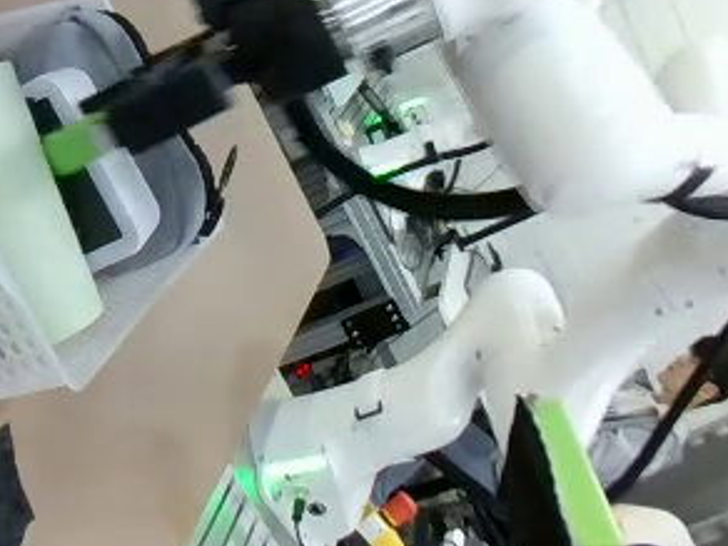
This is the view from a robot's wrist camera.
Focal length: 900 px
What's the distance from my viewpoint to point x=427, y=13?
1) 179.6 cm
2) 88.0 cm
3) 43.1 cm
3
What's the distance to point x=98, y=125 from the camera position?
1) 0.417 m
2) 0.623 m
1
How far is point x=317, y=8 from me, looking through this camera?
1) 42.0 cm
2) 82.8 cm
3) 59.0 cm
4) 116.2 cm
1
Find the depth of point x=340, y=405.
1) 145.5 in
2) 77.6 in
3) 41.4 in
3
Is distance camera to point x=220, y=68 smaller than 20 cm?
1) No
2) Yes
1
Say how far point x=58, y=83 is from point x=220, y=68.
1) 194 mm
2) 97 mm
1
